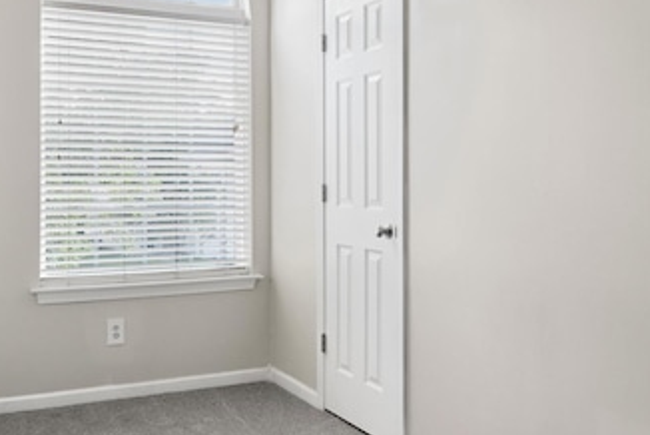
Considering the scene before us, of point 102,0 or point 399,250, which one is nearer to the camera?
point 399,250

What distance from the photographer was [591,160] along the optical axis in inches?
90.3

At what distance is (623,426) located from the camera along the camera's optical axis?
7.29 ft

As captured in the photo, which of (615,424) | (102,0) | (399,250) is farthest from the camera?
(102,0)

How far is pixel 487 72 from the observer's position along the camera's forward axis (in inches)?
104

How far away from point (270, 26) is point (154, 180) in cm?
106

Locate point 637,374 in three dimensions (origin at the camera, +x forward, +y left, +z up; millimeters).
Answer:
(2181, -844, -425)

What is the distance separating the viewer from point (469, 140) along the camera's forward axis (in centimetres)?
274

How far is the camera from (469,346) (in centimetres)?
278

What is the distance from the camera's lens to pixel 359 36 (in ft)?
10.8

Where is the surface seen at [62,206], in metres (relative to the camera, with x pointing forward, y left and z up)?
(3.62, 1.30, 0.05)

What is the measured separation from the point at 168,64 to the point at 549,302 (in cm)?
232

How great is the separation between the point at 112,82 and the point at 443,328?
2.04m

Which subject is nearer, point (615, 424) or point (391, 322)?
point (615, 424)

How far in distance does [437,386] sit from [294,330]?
3.86 feet

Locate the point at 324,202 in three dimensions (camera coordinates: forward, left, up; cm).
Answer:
(364, 1, 7)

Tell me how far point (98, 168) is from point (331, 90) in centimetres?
123

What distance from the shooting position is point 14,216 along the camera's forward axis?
3485mm

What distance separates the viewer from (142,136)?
3802mm

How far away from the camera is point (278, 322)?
161 inches

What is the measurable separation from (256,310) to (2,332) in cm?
133

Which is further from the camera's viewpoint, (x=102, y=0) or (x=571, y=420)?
(x=102, y=0)

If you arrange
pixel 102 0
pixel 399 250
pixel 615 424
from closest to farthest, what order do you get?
pixel 615 424 < pixel 399 250 < pixel 102 0
